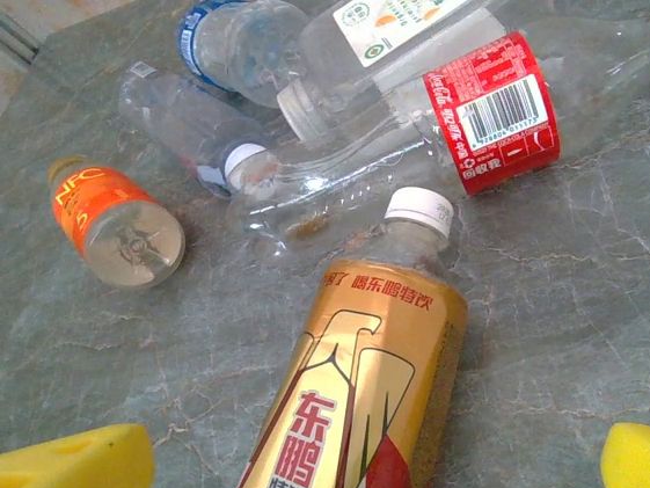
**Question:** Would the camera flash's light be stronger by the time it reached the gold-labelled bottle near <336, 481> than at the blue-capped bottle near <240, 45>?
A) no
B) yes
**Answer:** B

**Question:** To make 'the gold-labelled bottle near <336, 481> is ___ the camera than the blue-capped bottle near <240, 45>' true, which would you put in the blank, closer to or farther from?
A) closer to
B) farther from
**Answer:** A

